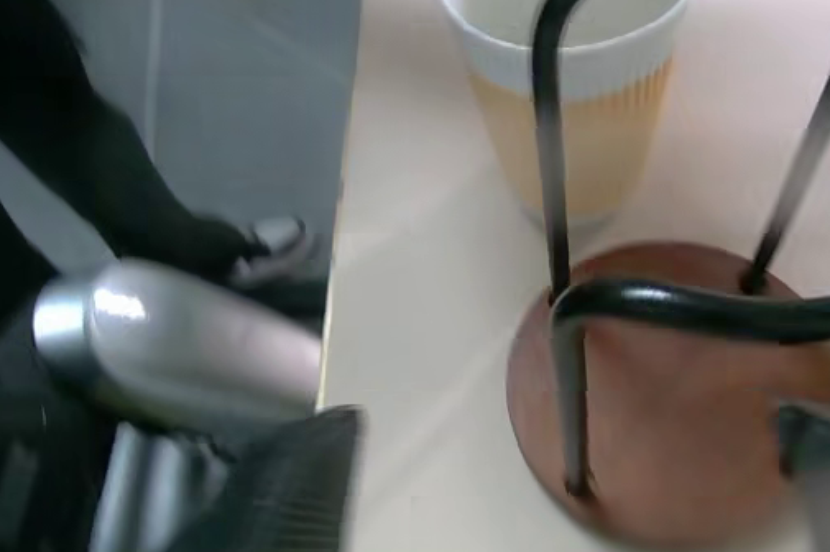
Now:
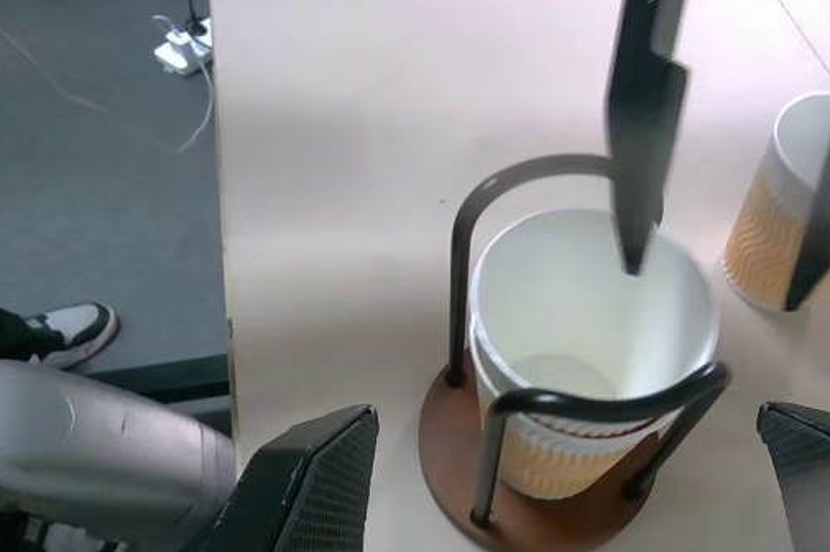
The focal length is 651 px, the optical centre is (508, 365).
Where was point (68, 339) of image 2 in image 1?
[270, 247]
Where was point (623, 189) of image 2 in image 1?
out of view
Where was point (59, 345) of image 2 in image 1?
[265, 256]
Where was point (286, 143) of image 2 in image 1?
[416, 5]
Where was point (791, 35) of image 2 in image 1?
out of view
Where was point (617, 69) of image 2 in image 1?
out of view
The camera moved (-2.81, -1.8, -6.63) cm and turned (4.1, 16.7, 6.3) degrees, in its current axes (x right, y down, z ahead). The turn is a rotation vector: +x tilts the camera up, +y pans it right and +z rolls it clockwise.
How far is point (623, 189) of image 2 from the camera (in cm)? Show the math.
Same point in image 1: out of view, so can't triangulate
Depth by eye ~ 15.9 cm
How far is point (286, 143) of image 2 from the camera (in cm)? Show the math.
Same point in image 1: (416, 5)
Lens distortion: small
Without the rotation = (416, 5) rotated by (-4.1, -16.7, -6.3) degrees = (175, 56)
Parallax in x = 175 - 286 = -111 px
Pixels from centre = 175 - 508 = -333 px
Depth = (focal length * move right - pixels from centre * move ahead) / parallax = (651 * (-2.81) - (-333) * (-6.63)) / (-111) = (-1829.31 - 2207.79) / (-111) = -4037.1 / (-111) = 36.4 cm
